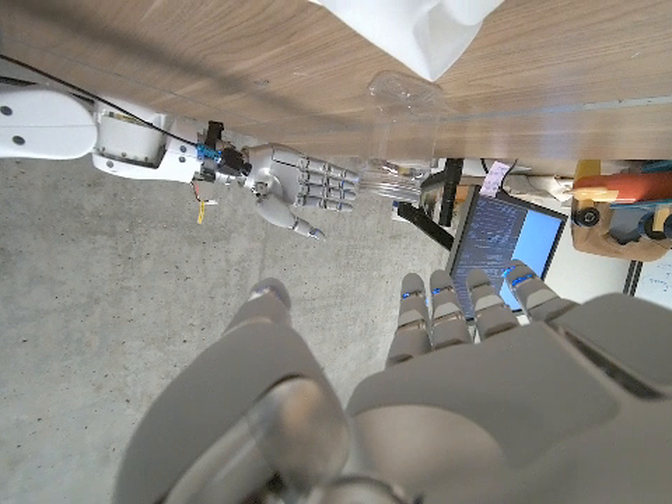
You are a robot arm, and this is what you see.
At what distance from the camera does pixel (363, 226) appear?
About 1.392 metres

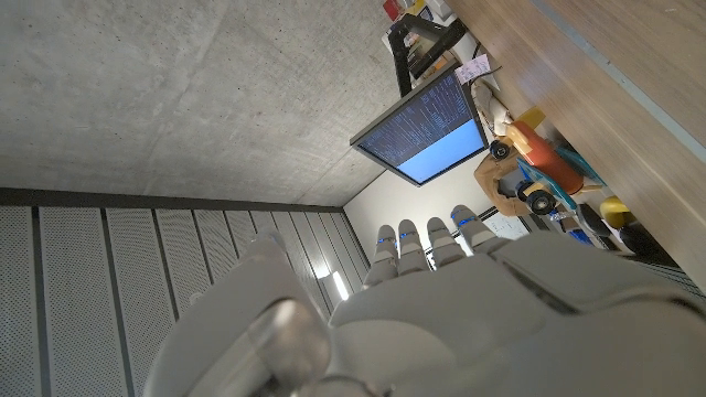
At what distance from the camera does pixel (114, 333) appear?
About 1.000 metres

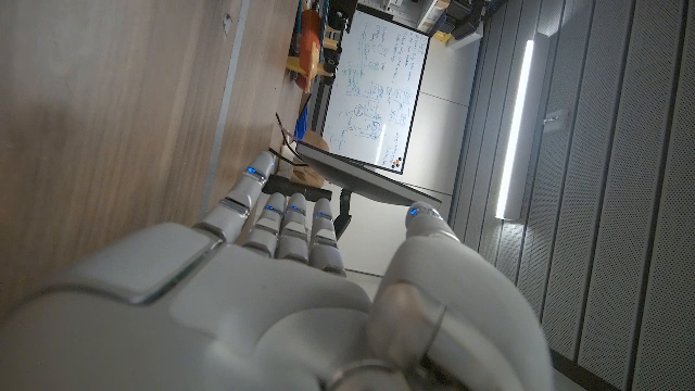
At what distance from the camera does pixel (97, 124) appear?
About 0.117 metres

